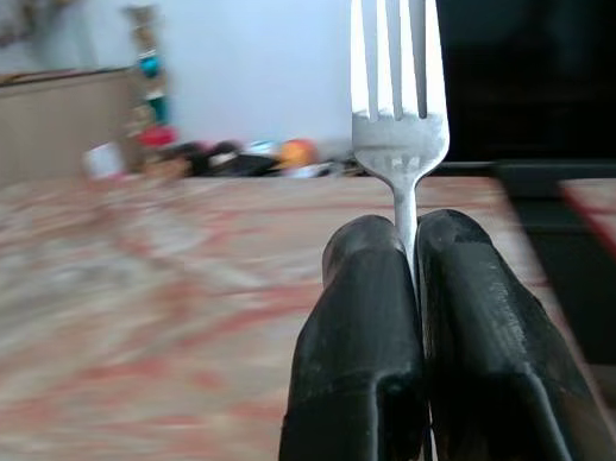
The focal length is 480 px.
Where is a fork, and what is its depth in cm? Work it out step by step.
Location: (401, 149)
Opposite edges: (352, 133), (448, 130)
Apparent size = √((448 - 352)² + (133 - 130)²) = 96 px
True size ≈ 2.3 cm
Depth = focal length · true size / apparent size = 480 · 2.3 / 96 = 11.5 cm
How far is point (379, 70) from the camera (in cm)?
12.3
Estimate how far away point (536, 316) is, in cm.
6.8
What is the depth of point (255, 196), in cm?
80.6
